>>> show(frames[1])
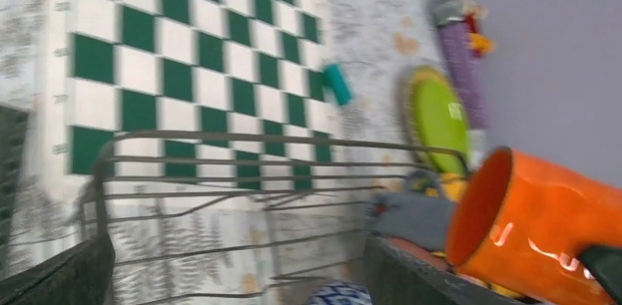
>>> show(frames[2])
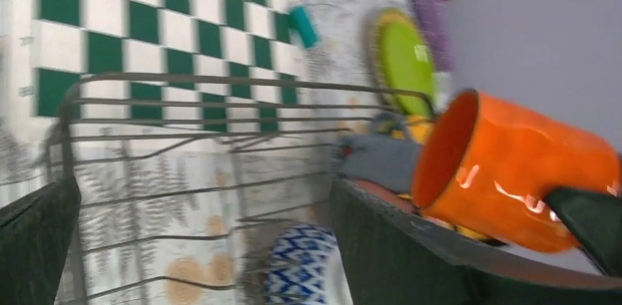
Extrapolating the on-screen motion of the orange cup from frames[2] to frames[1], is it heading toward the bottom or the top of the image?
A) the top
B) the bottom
B
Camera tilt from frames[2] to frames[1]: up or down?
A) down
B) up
B
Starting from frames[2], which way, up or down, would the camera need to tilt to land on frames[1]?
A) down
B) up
B
